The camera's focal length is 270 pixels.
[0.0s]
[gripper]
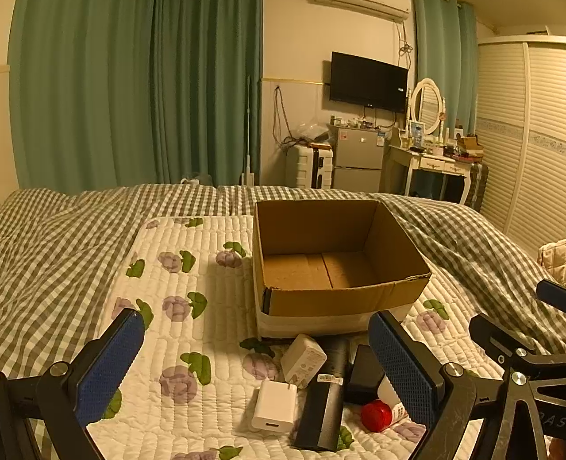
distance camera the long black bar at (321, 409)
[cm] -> 22.8
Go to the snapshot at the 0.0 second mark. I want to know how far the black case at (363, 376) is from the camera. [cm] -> 25.7
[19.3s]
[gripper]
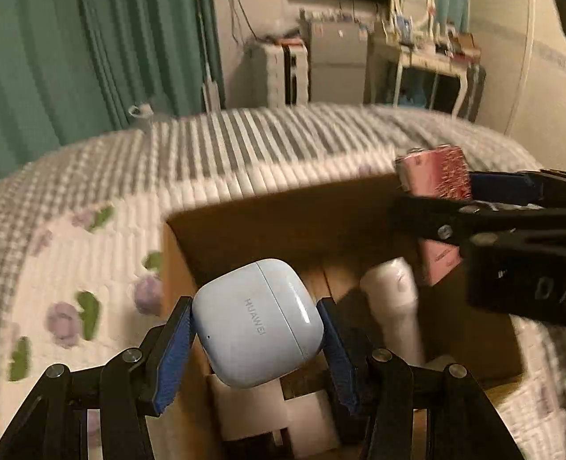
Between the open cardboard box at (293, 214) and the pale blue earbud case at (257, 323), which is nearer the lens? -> pale blue earbud case
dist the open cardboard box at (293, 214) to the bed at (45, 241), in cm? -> 29.4
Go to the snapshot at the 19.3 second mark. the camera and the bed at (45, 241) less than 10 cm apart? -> no
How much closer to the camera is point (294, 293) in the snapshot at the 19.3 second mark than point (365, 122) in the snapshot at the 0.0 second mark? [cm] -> 181.9
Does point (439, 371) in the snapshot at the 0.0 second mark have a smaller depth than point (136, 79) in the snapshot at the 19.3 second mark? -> yes
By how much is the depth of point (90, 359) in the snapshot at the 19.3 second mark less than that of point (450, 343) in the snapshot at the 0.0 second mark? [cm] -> 14.2
